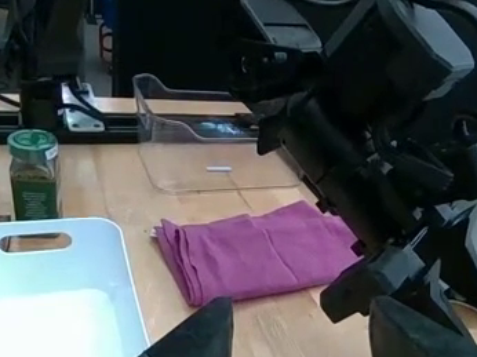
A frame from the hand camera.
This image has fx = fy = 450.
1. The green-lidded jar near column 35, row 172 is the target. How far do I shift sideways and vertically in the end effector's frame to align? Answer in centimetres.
left: 22.6 centimetres, then down: 3.8 centimetres
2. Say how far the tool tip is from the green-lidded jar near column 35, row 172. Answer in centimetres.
40.3 centimetres
